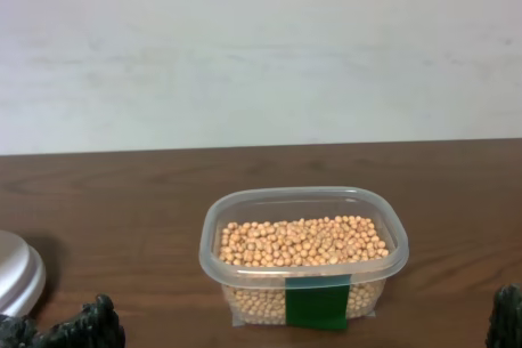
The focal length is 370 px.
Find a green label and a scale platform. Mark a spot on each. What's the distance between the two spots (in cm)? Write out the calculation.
Green label: at (315, 307), depth: about 28.1 cm
Scale platform: at (5, 280), depth: about 29.3 cm
Difference across the image: about 24.8 cm
Depth difference = 29.3 - 28.1 = 1.2 cm
Total distance = sqrt(difference across the image^2 + depth difference^2) = sqrt(24.8^2 + 1.2^2) = 24.8 cm
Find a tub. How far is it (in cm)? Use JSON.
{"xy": [303, 257], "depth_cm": 28.6}
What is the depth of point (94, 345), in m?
0.086
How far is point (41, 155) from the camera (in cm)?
59.2
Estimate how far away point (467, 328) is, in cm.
29.8
